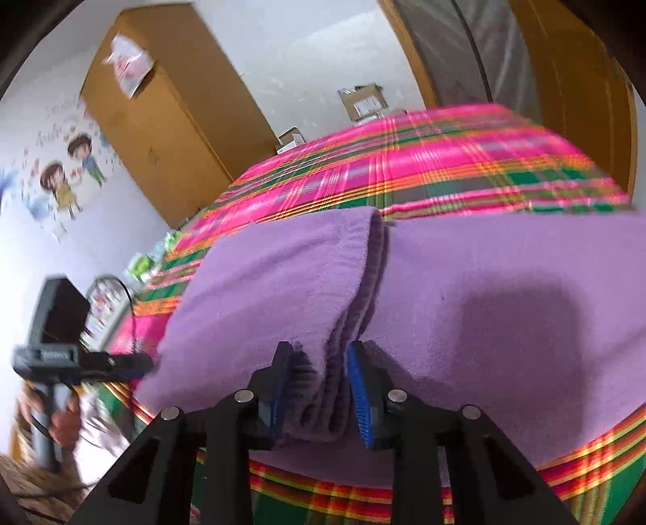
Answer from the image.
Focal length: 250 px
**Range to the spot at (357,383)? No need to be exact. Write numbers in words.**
nine centimetres

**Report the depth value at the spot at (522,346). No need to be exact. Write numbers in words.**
nine centimetres

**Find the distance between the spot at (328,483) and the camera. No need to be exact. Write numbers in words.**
ten centimetres

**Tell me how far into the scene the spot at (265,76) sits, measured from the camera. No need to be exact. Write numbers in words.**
one hundred eight centimetres

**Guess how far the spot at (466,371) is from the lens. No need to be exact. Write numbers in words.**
ten centimetres

